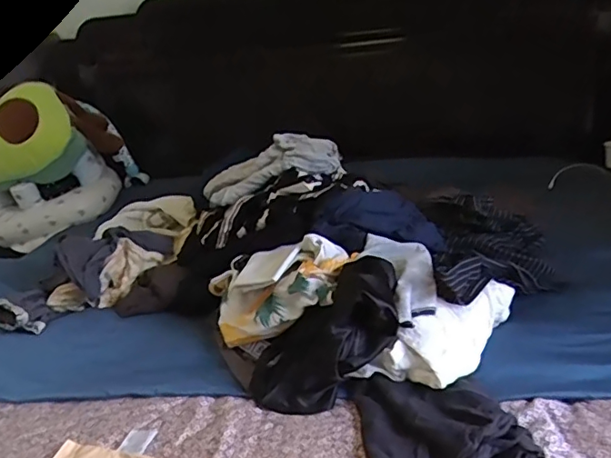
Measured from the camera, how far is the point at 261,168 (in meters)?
1.07

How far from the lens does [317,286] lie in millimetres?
820

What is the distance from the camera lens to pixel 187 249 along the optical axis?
1093 mm

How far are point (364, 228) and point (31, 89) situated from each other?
1218 millimetres

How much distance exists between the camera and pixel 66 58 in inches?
73.52

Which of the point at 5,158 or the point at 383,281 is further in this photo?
the point at 5,158

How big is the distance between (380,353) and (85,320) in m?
0.60

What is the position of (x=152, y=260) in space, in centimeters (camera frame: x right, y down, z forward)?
(-33.6, 6.9, 114.3)

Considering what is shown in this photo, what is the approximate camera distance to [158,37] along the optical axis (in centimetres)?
194.6

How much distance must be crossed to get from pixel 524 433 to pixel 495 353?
6.14 inches

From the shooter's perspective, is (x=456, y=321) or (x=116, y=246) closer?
(x=456, y=321)

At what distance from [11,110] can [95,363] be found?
1.01 m

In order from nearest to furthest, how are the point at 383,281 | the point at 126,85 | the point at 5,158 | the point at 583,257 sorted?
the point at 383,281 < the point at 583,257 < the point at 5,158 < the point at 126,85

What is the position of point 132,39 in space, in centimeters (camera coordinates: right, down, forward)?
(-63.8, -69.8, 191.8)

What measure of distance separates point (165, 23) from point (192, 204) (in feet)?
3.07

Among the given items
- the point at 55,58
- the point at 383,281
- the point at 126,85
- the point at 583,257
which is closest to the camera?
the point at 383,281

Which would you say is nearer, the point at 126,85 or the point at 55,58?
the point at 55,58

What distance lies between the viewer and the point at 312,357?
31.19 inches

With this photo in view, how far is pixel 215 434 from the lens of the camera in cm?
76.8

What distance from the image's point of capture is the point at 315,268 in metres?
0.84

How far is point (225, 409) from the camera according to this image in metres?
0.81

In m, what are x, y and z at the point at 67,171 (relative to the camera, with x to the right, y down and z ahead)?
(-0.772, -0.187, 1.691)

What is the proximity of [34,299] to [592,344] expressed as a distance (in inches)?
39.97
